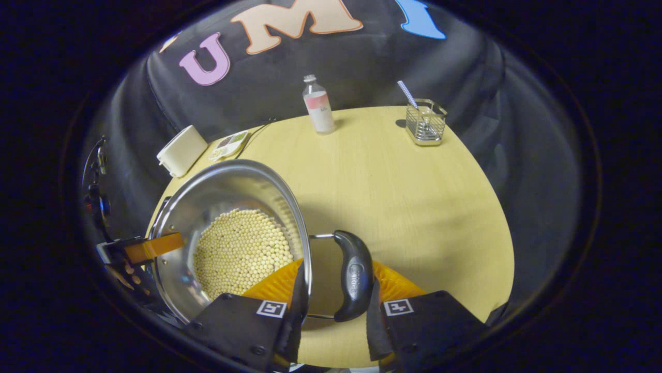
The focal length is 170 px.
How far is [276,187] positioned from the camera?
0.161m

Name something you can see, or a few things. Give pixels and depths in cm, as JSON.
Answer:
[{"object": "pot", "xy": [217, 191], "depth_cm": 20.6}, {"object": "bottle", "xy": [319, 106], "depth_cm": 37.2}]

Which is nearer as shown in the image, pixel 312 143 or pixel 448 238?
pixel 448 238

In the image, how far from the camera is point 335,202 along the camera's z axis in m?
0.294

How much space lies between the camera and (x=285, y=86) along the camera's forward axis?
1.520 ft

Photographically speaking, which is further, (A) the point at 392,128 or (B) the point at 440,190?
(A) the point at 392,128

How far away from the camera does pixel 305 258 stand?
0.111 metres

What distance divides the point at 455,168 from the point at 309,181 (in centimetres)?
31.6

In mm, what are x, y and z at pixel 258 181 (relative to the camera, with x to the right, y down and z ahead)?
(-86, -12, 181)

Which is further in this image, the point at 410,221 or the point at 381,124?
the point at 381,124

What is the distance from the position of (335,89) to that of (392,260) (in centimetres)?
57.3

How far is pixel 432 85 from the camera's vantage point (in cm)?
38.0

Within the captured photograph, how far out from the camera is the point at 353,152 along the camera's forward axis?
1.220ft

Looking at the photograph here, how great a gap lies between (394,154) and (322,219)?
222 mm

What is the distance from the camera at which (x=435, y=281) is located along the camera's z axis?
0.557ft

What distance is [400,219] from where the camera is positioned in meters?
0.247

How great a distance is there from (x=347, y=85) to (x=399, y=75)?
0.181 meters

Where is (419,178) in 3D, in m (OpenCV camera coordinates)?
(0.168, -0.025, 0.287)
